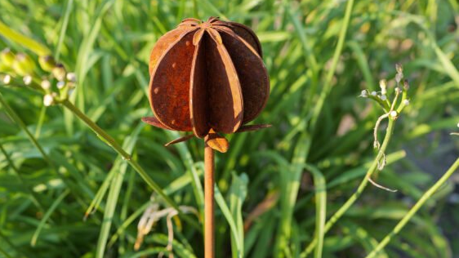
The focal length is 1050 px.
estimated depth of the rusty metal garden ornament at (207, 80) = 89.2cm
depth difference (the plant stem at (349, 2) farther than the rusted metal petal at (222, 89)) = 25.9cm
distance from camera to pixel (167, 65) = 88.7cm
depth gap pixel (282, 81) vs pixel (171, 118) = 51.0cm
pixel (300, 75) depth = 145.1cm
